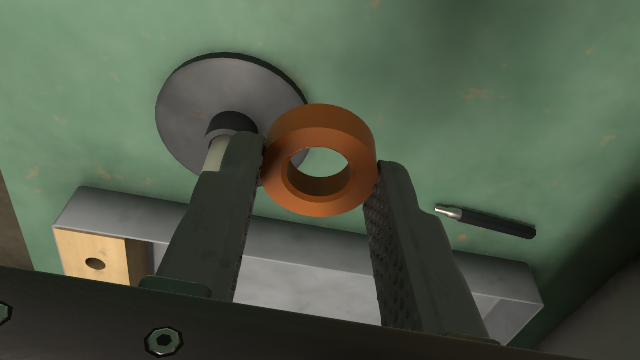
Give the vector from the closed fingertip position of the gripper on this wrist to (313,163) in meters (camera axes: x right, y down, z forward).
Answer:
(-0.004, -0.011, 0.225)

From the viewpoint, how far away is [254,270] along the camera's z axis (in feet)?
1.549

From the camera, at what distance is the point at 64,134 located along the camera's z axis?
36.7 cm

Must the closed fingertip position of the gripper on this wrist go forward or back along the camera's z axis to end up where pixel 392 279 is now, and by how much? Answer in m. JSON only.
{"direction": "back", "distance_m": 0.043}

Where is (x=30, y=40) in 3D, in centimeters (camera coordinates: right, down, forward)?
(-20.2, -9.7, 31.4)

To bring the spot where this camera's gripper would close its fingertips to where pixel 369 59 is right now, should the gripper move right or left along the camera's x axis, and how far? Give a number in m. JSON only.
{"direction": "right", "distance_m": 0.036}

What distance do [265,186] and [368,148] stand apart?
37 mm

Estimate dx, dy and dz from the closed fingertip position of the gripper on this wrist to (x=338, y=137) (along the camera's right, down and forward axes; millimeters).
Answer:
(7, -10, -19)

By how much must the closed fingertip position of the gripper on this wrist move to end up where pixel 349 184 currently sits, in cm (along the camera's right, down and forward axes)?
(1.1, 0.4, -0.5)

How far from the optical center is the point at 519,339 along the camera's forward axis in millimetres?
550

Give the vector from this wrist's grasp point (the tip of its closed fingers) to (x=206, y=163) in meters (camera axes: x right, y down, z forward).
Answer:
(-0.074, -0.008, 0.147)

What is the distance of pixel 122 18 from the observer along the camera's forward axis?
301 mm

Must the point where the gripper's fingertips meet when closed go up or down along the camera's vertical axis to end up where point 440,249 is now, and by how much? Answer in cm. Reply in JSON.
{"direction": "down", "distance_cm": 2.0}

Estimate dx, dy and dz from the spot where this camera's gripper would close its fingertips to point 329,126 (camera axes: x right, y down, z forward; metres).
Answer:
(0.004, -0.013, -0.020)

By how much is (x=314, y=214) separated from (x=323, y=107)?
38 millimetres

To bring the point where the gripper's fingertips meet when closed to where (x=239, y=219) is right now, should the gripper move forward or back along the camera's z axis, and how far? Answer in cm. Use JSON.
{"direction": "back", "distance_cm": 4.9}

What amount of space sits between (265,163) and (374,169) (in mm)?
34

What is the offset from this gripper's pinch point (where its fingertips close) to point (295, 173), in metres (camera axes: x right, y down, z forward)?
(-0.007, 0.000, 0.003)

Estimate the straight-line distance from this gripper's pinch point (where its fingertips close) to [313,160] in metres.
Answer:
0.223

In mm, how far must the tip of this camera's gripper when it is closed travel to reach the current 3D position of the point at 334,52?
180
